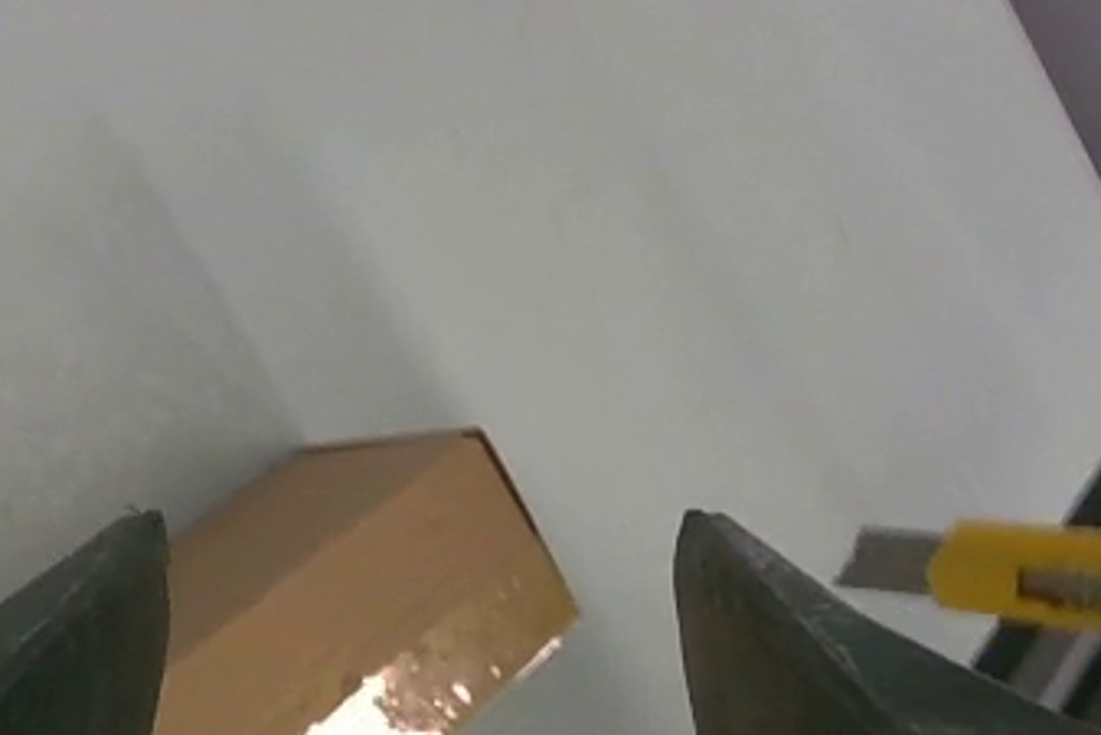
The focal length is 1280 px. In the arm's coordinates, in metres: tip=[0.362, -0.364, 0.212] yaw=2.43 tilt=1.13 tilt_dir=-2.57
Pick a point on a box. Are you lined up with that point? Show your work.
Box: pixel (374, 589)
Going straight down, the gripper lands at: (14, 556)
Error right in the image ~ 0.050 m
Error up in the image ~ -0.008 m
Image right, in the arm's axes = (cos(yaw), sin(yaw)) = (cos(2.43), sin(2.43)) = (-0.757, 0.653)
Image up, in the arm's axes = (-sin(yaw), cos(yaw)) = (-0.653, -0.757)
Move = error right * image right + error up * image up = 0.050 * (-0.757, 0.653) + (-0.008) * (-0.653, -0.757) = (-0.033, 0.039) m
New position = tip + move = (0.362, -0.364) + (-0.033, 0.039) = (0.329, -0.325) m
Length of the move = sqrt((-0.033)**2 + 0.039**2) = 0.051 m
Lined up (within 0.02 m)? 0.051 >= 0.02, so no
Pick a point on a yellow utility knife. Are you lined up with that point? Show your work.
Yellow utility knife: pixel (1069, 579)
Going straight down, the gripper lands at: (14, 556)
Error right in the image ~ 0.160 m
Error up in the image ~ -0.007 m
Image right, in the arm's axes = (cos(yaw), sin(yaw)) = (cos(2.43), sin(2.43)) = (-0.757, 0.653)
Image up, in the arm's axes = (-sin(yaw), cos(yaw)) = (-0.653, -0.757)
Move = error right * image right + error up * image up = 0.160 * (-0.757, 0.653) + (-0.007) * (-0.653, -0.757) = (-0.117, 0.110) m
New position = tip + move = (0.362, -0.364) + (-0.117, 0.110) = (0.245, -0.254) m
Length of the move = sqrt((-0.117)**2 + 0.110**2) = 0.161 m
Lined up (within 0.02 m)? 0.161 >= 0.02, so no
